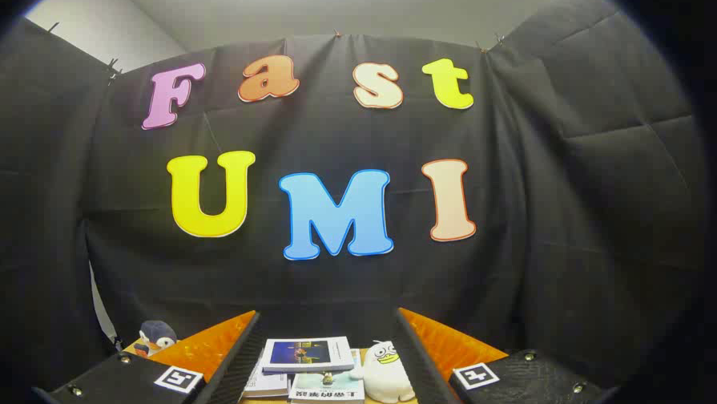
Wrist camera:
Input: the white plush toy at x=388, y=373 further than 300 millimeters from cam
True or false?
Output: True.
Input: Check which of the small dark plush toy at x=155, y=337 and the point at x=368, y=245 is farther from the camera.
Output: point at x=368, y=245
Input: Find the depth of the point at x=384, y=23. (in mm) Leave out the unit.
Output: 1470
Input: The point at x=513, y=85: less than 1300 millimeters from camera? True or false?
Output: True.
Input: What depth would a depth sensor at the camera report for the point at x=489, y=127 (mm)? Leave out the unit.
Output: 922
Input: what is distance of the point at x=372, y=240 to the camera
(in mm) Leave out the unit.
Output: 835
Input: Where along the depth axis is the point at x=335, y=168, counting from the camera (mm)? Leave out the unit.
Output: 856
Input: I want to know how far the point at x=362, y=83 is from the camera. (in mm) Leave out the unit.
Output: 907
